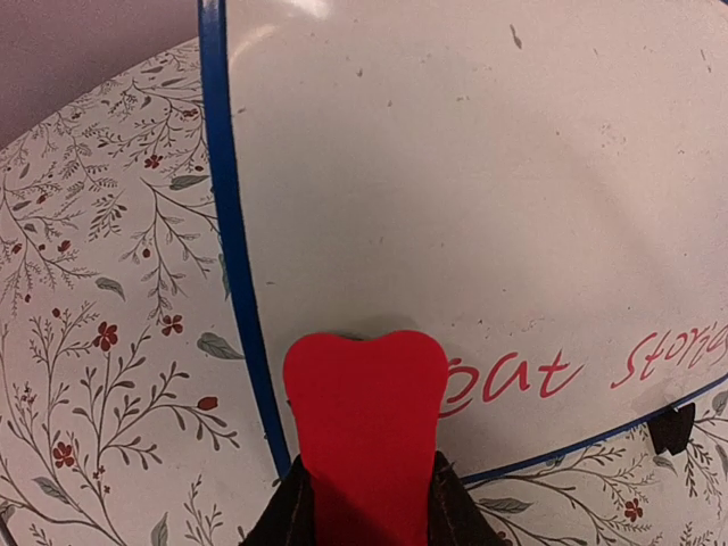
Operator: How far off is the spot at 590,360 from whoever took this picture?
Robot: 13.1 cm
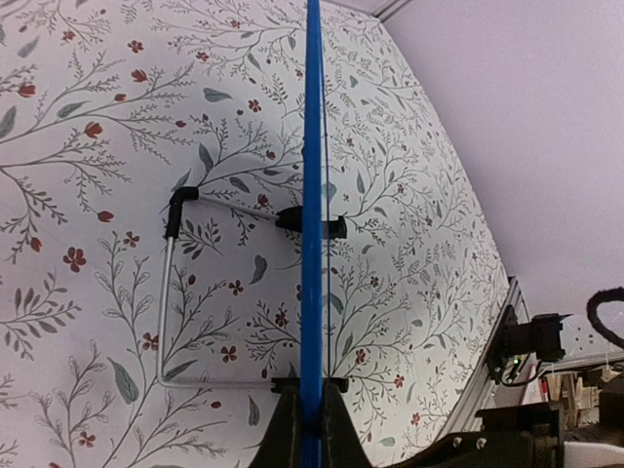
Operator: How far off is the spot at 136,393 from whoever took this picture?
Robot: 18.9 cm
